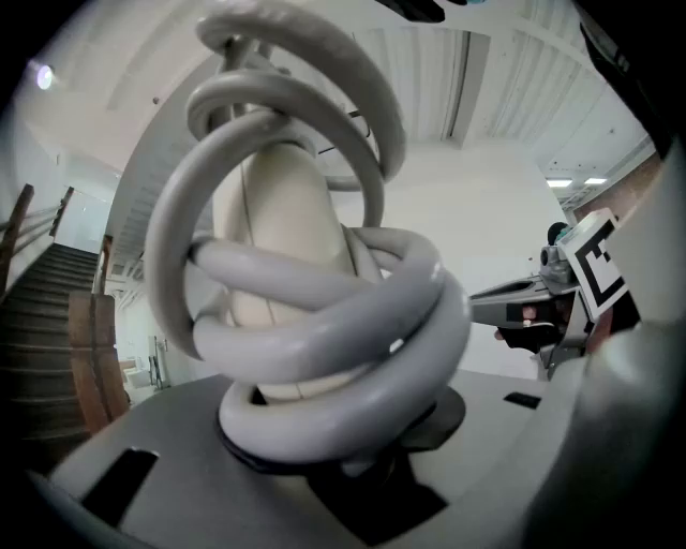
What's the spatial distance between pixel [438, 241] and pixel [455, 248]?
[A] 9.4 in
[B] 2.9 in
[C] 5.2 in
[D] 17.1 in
[C] 5.2 in
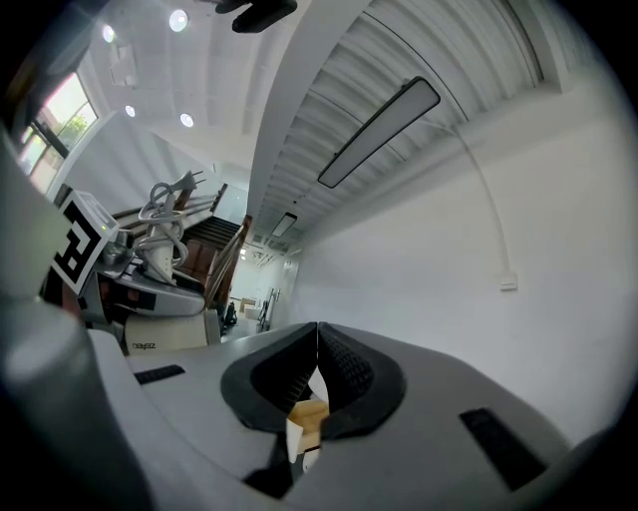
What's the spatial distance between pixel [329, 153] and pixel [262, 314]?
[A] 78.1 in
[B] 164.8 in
[B] 164.8 in
